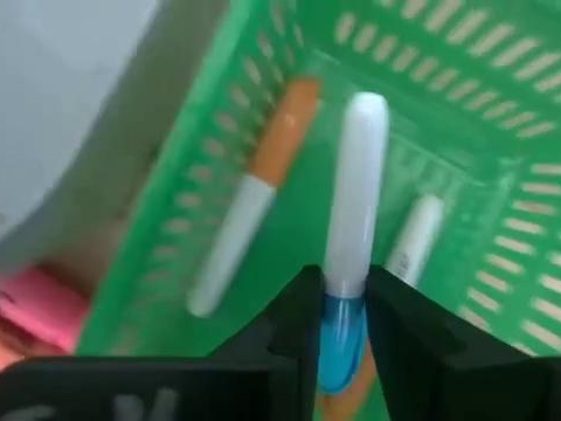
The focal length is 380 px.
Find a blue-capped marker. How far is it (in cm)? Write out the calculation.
Location: (353, 200)
Endpoints: (326, 241), (372, 245)
Size in the image = sqrt((372 - 326)^2 + (245 - 241)^2) = 46 px
True size: about 1.1 cm
Depth = focal length * true size / size in the image = 380 * 1.1 / 46 = 9.1 cm
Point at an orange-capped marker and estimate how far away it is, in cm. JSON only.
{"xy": [253, 200], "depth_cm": 12.1}
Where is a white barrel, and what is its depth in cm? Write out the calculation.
Location: (357, 164)
Endpoints: (342, 297), (370, 93)
Size in the image = sqrt((370 - 342)^2 + (297 - 93)^2) = 206 px
True size: about 4.9 cm
Depth = focal length * true size / size in the image = 380 * 4.9 / 206 = 9.0 cm
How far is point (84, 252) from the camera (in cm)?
13.2
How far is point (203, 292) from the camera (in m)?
0.125
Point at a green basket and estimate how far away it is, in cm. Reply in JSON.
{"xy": [480, 152], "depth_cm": 13.3}
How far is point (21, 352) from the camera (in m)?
0.122
